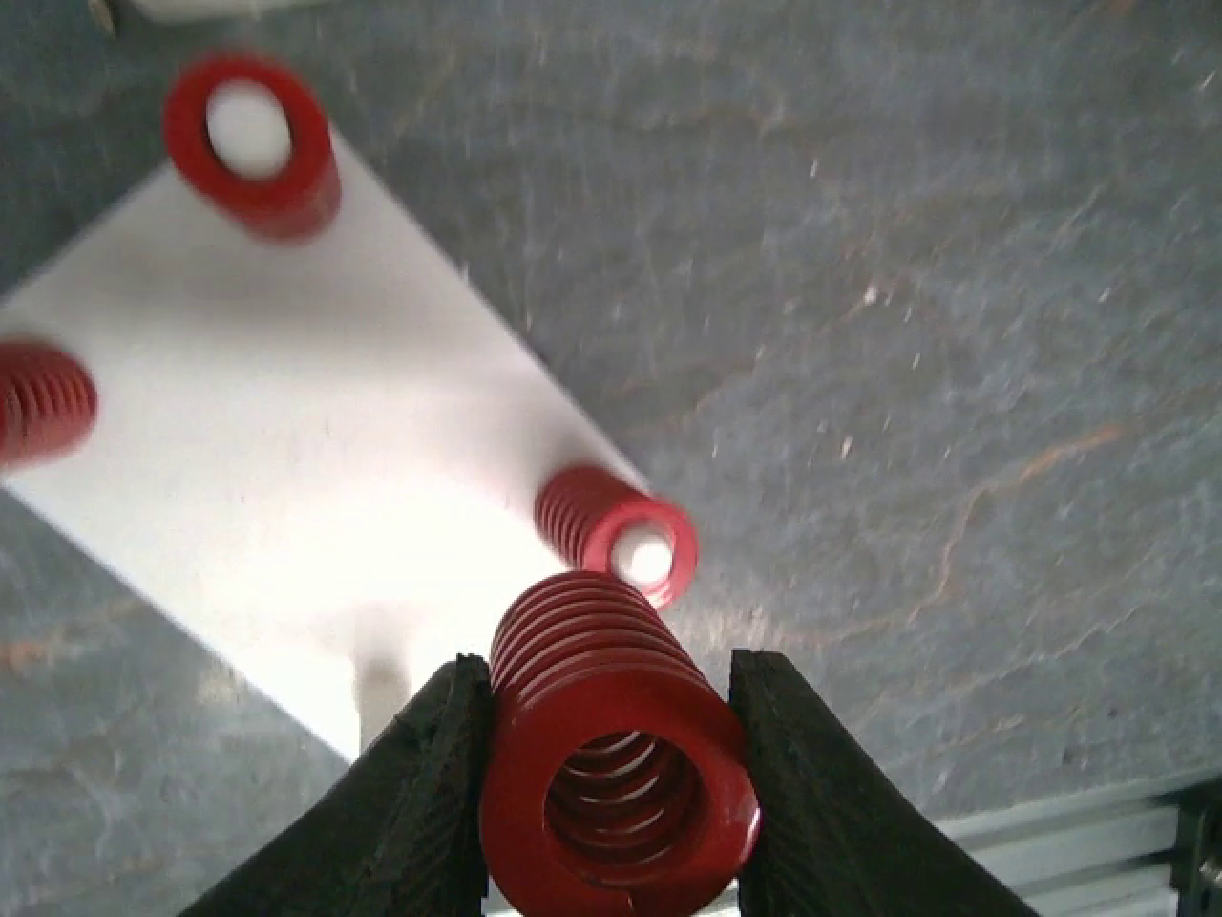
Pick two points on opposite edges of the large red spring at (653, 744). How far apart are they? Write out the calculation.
Real span ≈ 2.8 cm
Edges: (493, 744), (743, 744)
Span in pixels = 743 - 493 = 250 px
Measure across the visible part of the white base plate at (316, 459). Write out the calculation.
Real span ≈ 11.9 cm
Edges: (126, 582), (466, 285)
Span in pixels = √((466 - 126)² + (582 - 285)²) = 451 px
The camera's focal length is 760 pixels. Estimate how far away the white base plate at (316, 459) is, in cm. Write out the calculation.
Distance from the camera = focal length × real span / span in pixels = 760 × 11.9 / 451 = 20.1 cm
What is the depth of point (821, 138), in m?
0.256
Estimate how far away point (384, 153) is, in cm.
21.4
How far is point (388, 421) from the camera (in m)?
0.211
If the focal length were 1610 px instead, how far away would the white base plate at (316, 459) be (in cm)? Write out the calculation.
Distance from the camera = focal length × real span / span in pixels = 1610 × 11.9 / 451 = 42.5 cm
